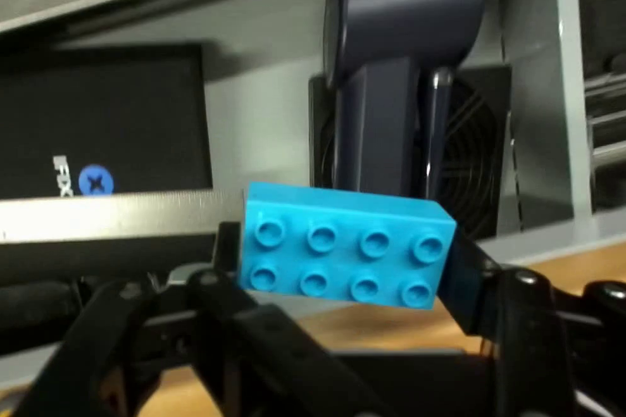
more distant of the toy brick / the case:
case
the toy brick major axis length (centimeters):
6.5
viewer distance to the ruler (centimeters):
28.3
